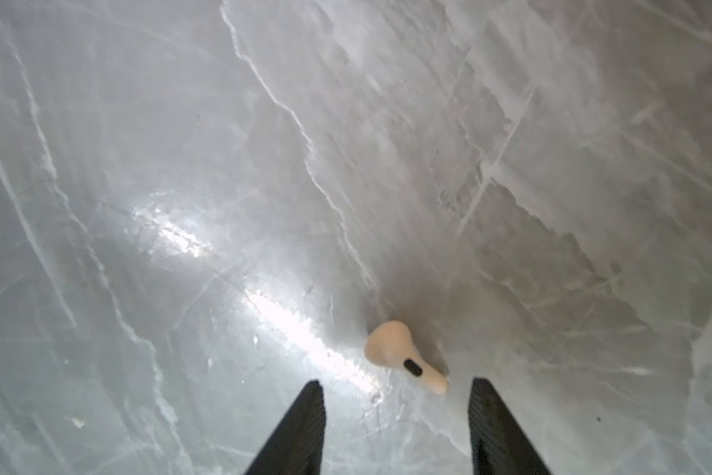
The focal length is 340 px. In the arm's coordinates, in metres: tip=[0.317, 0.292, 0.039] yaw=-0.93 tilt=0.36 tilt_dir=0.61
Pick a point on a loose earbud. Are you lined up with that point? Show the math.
Loose earbud: at (402, 356)
Where the gripper would land: (392, 355)
Gap right in the image ≈ 0.004 m
Gap up in the image ≈ 0.000 m
Image right, in the arm's axes = (cos(yaw), sin(yaw)) = (cos(-0.93), sin(-0.93)) = (0.598, -0.802)
Image up, in the arm's axes = (-sin(yaw), cos(yaw)) = (0.802, 0.598)
Move = gap right × image right + gap up × image up = 0.004 × (0.598, -0.802) + 0.000 × (0.802, 0.598) = (0.002, -0.003) m
New position = tip + move = (0.317, 0.292) + (0.002, -0.003) = (0.319, 0.289) m
Length of the move = √(0.002² + (-0.003)²) = 0.004 m
Lined up (within 0.02 m)? 0.004 < 0.02, so yes
